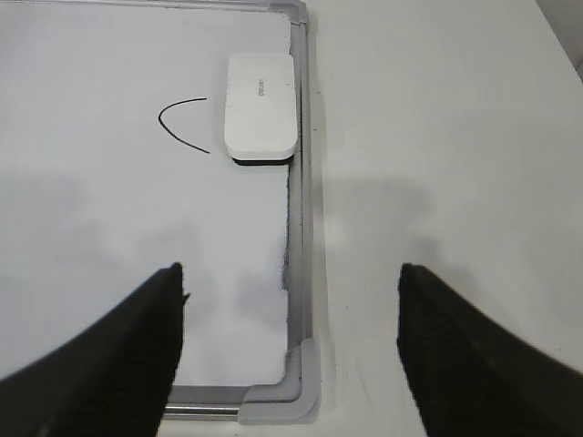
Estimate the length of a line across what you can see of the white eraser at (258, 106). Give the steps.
Physical size: about 5.9 cm
Edge pixels: (226, 106), (295, 106)
Apparent size = 295 - 226 = 69 px
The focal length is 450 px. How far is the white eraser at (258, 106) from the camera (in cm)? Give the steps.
Distance = focal length * physical size / apparent size = 450 * 5.9 / 69 = 38.5 cm
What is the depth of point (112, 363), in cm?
7.5
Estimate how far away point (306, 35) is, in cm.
50.3
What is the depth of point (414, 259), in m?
0.349
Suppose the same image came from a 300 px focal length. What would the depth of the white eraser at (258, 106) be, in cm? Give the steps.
Distance = focal length * physical size / apparent size = 300 * 5.9 / 69 = 25.7 cm
